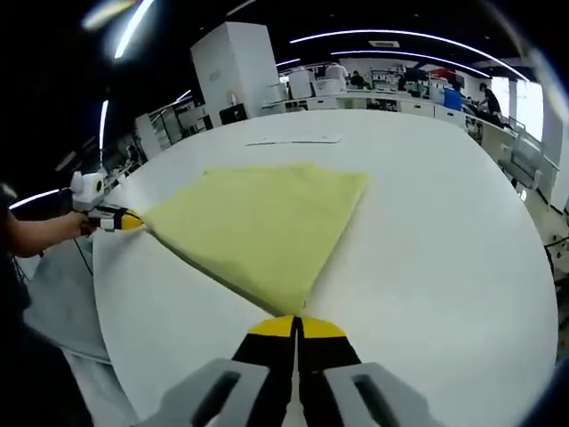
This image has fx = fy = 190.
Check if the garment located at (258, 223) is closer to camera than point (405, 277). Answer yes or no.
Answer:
no
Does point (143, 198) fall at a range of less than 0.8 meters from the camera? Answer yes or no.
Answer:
yes
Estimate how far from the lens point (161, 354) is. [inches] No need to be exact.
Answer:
4
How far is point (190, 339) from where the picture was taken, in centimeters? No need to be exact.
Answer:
13
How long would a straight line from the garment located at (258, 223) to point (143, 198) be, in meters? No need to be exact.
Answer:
0.50
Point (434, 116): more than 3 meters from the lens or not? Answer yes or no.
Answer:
no
